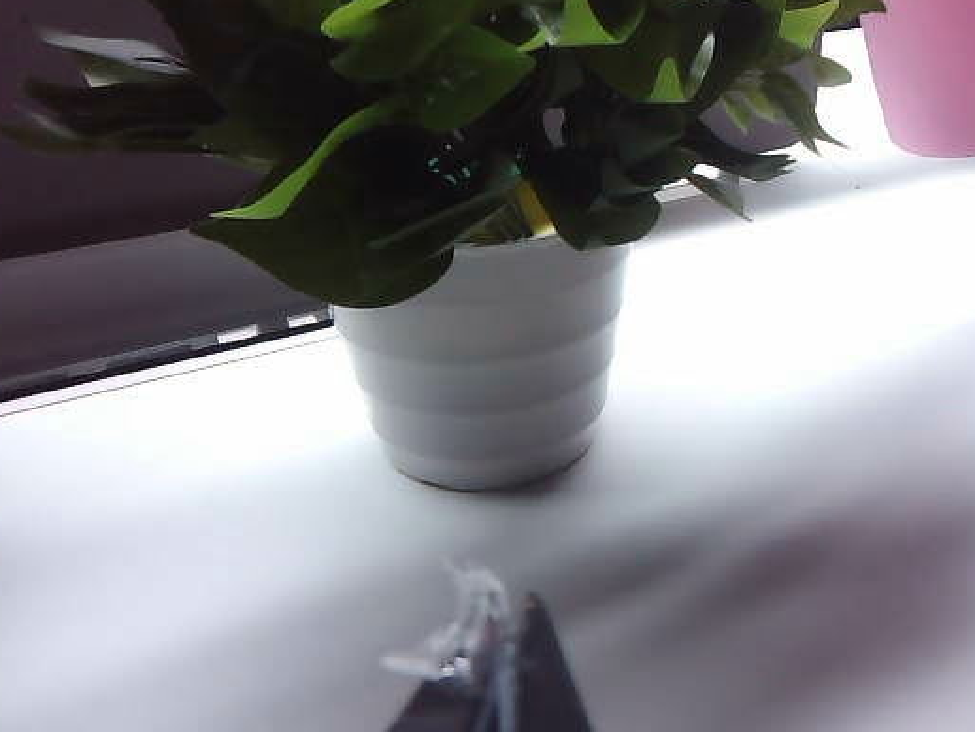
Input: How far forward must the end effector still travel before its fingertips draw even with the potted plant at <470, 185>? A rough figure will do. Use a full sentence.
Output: The axial distance from the jaws to the potted plant at <470, 185> is 20 cm.
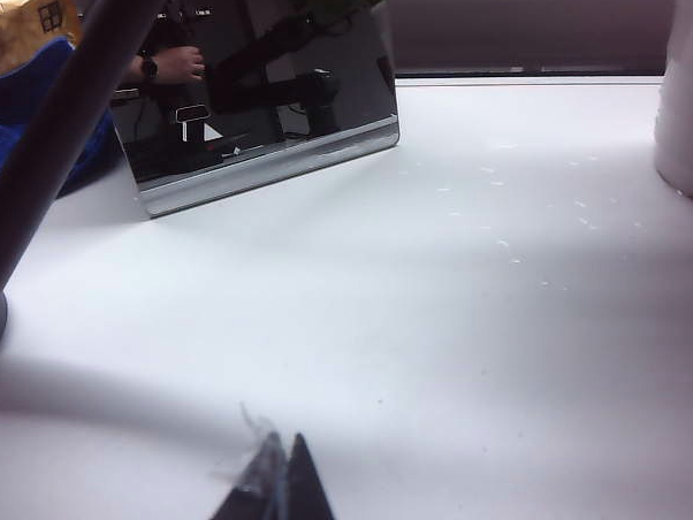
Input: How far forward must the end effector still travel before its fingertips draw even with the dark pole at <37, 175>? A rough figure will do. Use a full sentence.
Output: The axial distance from the jaws to the dark pole at <37, 175> is 13 cm.
